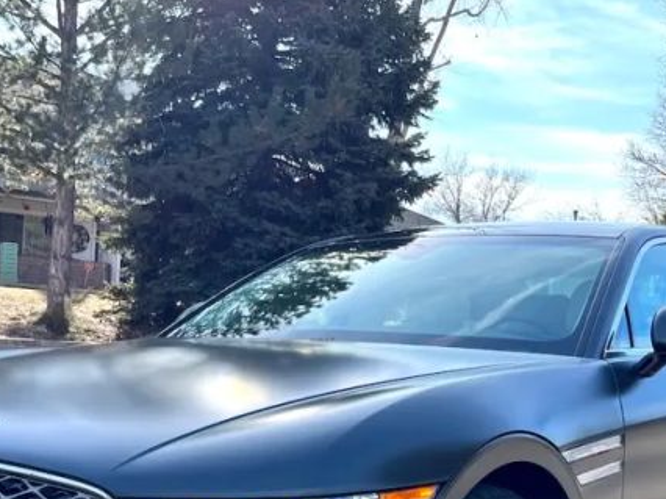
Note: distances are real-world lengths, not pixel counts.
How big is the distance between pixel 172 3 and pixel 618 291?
28.8 feet

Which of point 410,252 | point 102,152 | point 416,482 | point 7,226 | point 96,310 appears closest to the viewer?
point 416,482

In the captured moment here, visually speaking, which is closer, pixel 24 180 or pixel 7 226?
pixel 24 180

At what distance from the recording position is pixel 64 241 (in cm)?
1362

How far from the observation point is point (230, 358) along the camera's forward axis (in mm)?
3252

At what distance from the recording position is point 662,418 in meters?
3.58

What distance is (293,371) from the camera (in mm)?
2989

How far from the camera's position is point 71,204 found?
1356 cm

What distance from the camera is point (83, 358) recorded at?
11.0 feet

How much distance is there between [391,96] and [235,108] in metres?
2.32

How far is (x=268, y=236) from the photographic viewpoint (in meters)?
12.2

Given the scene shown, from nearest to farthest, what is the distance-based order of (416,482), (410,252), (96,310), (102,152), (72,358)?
(416,482)
(72,358)
(410,252)
(102,152)
(96,310)

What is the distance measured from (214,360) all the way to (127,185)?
914 cm

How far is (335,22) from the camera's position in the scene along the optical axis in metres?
13.0

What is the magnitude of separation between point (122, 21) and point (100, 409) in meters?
9.17

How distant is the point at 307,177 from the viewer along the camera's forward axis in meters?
13.0

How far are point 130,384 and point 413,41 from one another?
11560 mm

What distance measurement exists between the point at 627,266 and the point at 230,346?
1.46 m

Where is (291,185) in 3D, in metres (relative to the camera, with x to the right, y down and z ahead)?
(-0.49, -0.74, 12.84)

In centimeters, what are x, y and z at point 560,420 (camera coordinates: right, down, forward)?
(64, 48, 302)

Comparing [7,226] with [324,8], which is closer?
[324,8]

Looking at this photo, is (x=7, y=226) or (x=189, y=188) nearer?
(x=189, y=188)

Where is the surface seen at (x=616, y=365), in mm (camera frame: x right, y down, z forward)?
(907, 371, 3474)
